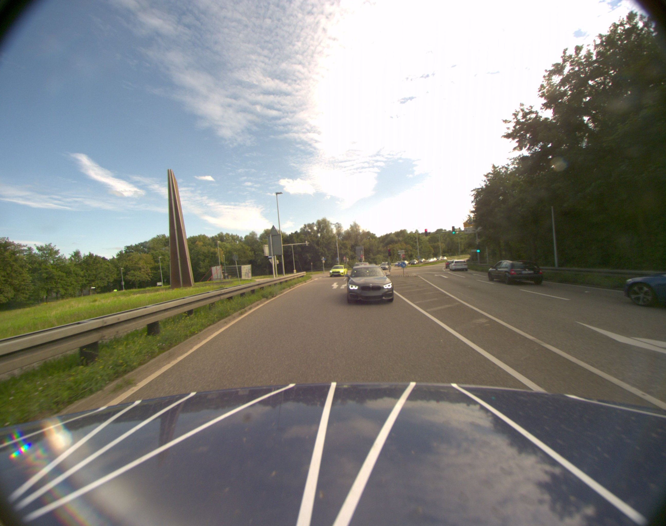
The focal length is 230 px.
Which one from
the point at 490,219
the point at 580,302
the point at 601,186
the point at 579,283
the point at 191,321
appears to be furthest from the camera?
the point at 490,219

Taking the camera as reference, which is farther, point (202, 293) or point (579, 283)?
point (202, 293)

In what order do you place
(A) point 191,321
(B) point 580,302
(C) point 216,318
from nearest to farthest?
(A) point 191,321 → (C) point 216,318 → (B) point 580,302

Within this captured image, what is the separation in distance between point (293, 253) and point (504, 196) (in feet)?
202

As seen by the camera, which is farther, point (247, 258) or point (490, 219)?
point (247, 258)

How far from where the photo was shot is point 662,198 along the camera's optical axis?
9976 mm

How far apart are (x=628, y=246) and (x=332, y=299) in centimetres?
1752

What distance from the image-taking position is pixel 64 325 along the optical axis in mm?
7471

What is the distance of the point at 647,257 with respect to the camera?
12778 mm

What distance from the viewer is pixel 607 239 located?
583 inches

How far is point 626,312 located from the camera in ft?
21.7

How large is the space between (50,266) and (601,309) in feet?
274

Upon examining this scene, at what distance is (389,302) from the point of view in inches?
377

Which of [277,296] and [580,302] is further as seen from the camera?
[277,296]

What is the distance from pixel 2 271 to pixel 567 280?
249ft

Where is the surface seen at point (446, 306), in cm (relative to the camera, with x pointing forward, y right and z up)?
(830, 397, -145)

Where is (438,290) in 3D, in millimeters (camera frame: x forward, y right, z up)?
(12879, 5756, -1346)

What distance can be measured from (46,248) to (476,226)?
84.9m

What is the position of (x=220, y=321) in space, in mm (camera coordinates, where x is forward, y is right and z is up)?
(6644, -3228, -1591)

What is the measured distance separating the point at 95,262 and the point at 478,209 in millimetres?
92478

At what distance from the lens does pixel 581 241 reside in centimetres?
1771

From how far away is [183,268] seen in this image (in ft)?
79.2

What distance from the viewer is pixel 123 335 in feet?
12.6
